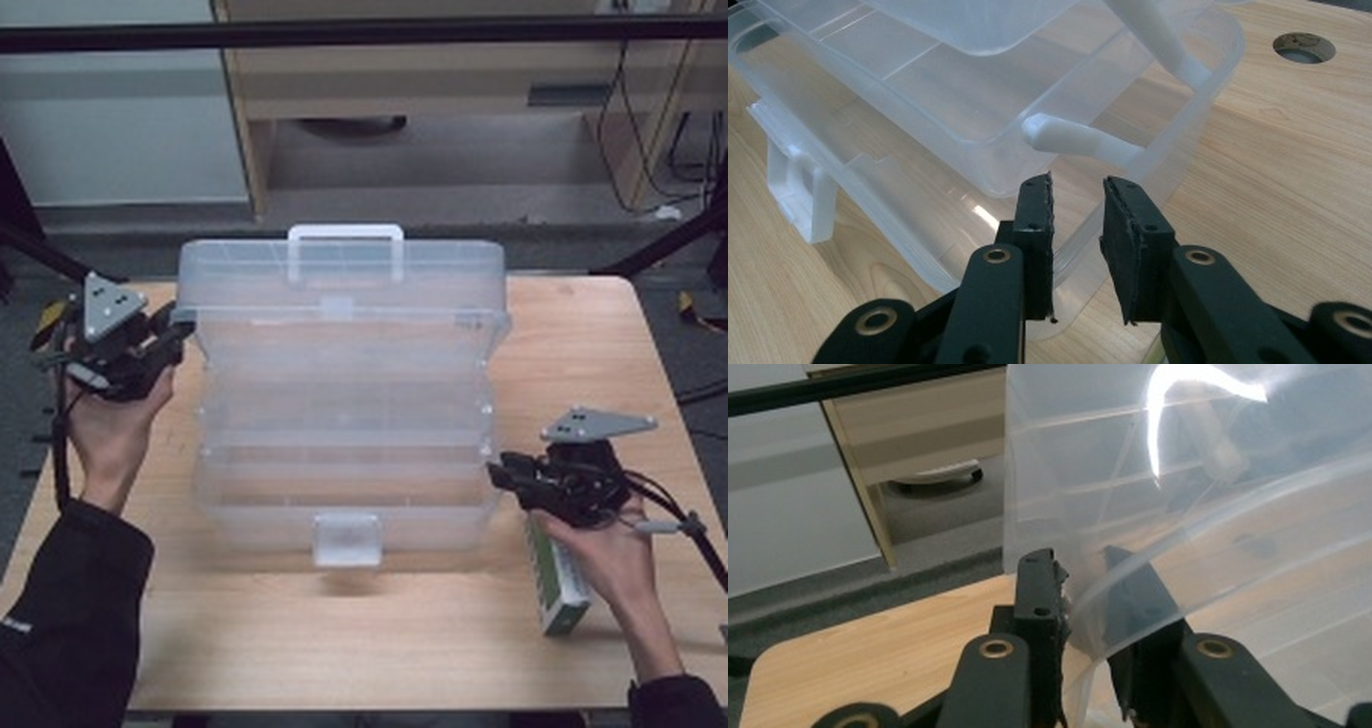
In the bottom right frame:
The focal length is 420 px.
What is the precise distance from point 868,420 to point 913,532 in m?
0.539

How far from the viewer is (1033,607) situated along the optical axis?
0.086m

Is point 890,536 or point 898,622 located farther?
point 890,536

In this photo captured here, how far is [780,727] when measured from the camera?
0.332m

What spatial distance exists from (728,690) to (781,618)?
0.275m

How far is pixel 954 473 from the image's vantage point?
1871 mm

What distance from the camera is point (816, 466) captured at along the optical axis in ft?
3.906

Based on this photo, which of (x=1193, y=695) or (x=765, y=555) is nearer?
(x=1193, y=695)

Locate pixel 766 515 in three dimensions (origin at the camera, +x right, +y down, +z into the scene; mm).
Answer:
(-845, -91, 1205)

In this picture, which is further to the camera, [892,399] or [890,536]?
[890,536]

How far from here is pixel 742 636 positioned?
1244 mm

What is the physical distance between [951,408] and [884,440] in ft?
0.744

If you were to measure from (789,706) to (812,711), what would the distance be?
0.080 feet

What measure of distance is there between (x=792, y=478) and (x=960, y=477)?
0.828m

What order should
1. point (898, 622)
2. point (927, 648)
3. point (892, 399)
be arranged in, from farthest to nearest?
point (892, 399) > point (898, 622) > point (927, 648)

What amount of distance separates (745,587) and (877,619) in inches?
46.63

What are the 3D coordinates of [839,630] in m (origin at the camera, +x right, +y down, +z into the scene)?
(-0.218, 0.087, 0.418)

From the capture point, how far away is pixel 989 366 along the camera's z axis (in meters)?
0.945

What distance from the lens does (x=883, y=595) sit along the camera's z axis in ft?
4.440

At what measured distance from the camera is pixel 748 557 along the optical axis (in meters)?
1.247

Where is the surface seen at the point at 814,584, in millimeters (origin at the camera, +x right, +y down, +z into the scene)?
(-796, 129, 1365)

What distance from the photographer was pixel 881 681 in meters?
0.364

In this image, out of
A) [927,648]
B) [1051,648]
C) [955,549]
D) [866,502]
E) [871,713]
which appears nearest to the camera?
[871,713]
